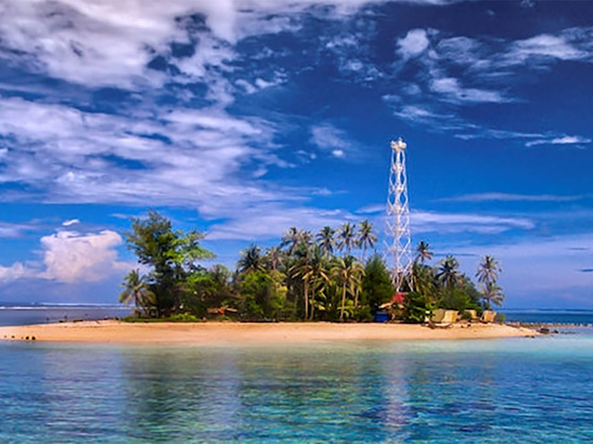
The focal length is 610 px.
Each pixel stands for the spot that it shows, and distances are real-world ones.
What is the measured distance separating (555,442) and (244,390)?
11.9 meters

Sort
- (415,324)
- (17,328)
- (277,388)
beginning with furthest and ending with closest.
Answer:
(415,324)
(17,328)
(277,388)

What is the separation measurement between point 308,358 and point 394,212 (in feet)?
131

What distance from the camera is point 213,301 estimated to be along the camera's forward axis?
71.4m

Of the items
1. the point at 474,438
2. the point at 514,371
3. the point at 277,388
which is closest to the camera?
the point at 474,438

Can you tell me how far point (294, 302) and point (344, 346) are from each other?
26144 millimetres

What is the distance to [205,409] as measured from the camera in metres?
20.8

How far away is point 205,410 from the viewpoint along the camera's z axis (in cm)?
2057

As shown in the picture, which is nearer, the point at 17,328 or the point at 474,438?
the point at 474,438

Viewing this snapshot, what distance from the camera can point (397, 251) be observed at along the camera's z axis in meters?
74.6

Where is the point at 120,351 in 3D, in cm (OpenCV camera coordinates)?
(-1189, 874, 4162)

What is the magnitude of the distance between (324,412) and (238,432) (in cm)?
389

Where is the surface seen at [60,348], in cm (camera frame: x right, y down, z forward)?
(-1647, 886, 4319)

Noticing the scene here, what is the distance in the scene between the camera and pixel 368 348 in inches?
1793

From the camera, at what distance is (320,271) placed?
230ft

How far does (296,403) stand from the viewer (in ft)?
71.6

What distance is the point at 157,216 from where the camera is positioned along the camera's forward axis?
2897 inches

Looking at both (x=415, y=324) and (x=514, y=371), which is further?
(x=415, y=324)

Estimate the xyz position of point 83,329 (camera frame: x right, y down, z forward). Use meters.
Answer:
(-19.80, 10.08, 57.42)

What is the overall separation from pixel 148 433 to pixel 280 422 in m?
3.98

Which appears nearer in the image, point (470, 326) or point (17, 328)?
point (17, 328)

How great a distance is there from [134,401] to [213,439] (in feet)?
21.3

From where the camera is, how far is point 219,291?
7121 centimetres
